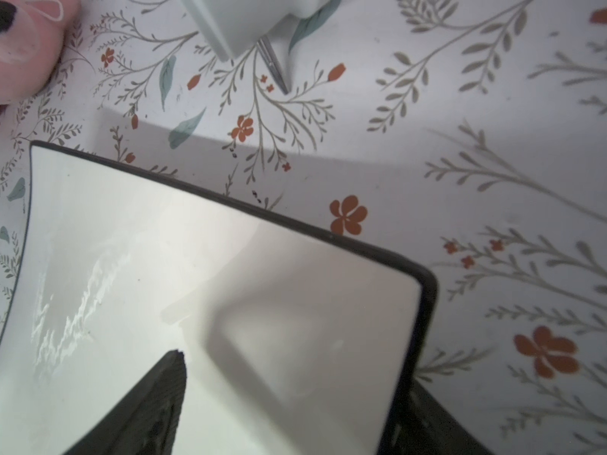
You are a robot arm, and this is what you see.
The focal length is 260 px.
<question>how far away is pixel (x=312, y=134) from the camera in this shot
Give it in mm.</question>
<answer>120 millimeters</answer>
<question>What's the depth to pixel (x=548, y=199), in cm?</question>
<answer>9.2 centimeters</answer>
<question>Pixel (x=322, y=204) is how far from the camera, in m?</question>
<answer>0.116 meters</answer>
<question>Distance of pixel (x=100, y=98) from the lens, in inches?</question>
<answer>6.9 inches</answer>
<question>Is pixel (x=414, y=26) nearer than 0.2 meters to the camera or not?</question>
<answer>yes</answer>
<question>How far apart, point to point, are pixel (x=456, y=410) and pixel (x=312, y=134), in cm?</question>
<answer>11.4 centimeters</answer>
